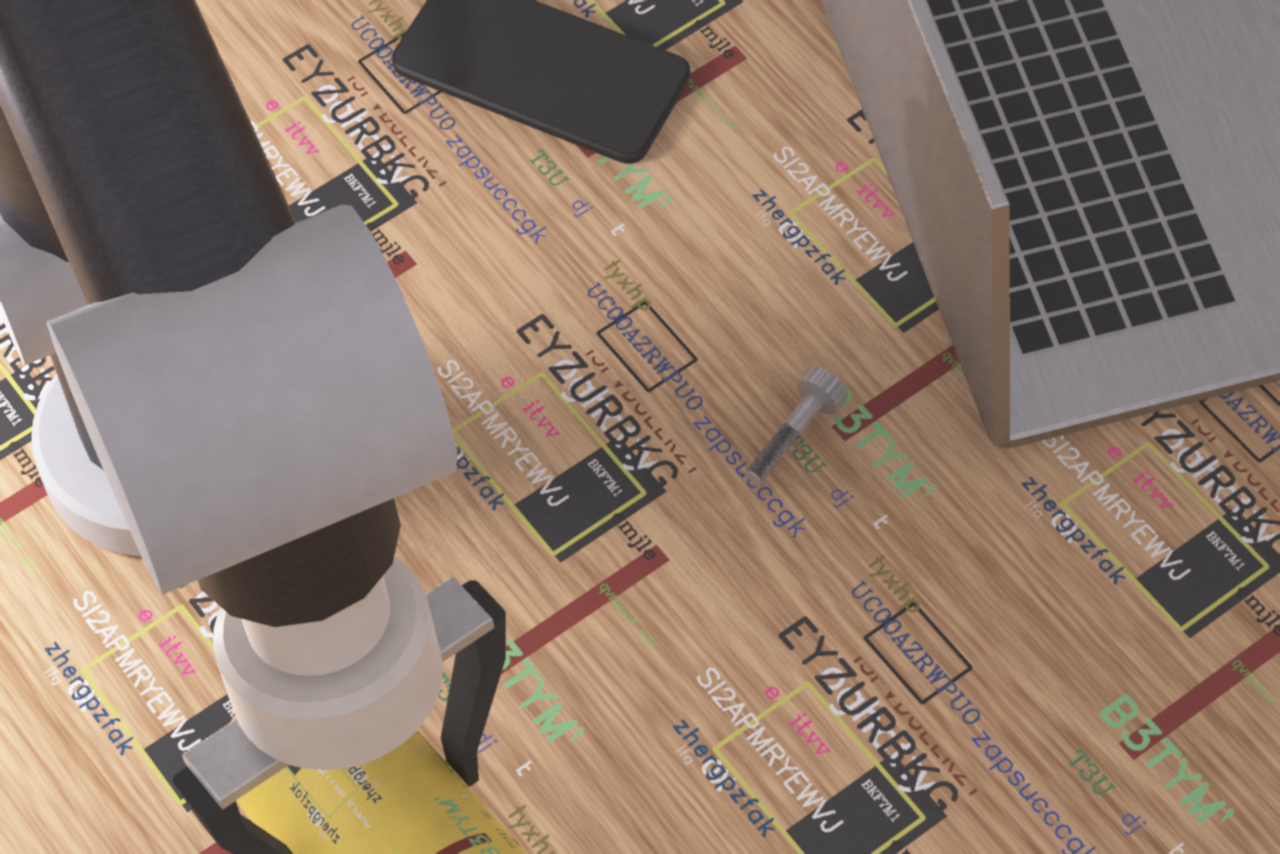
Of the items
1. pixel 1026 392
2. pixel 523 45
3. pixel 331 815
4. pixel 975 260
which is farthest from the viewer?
pixel 523 45

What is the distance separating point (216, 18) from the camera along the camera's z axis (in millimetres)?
1603

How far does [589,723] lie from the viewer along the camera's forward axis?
139.7 centimetres

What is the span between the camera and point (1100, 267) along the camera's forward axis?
1503 millimetres

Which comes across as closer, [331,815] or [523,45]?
[331,815]

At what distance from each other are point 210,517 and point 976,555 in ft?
2.169

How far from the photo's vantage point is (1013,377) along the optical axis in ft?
4.829

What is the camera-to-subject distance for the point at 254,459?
83.7cm

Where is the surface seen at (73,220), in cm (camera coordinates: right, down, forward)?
(-16.3, -6.0, 86.7)

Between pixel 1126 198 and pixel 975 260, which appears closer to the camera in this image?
pixel 975 260

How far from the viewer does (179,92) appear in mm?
868

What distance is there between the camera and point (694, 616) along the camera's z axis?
142.4 centimetres

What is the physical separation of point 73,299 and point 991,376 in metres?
0.426

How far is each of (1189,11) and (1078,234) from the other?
156 millimetres

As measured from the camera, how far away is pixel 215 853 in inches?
53.86

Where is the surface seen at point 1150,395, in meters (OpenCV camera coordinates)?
(0.249, -0.015, 1.465)

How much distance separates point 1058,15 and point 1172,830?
0.453m

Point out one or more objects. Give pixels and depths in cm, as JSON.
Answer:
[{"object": "bolt", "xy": [815, 399], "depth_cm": 146.2}, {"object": "laptop", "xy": [1092, 189], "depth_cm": 152.5}]
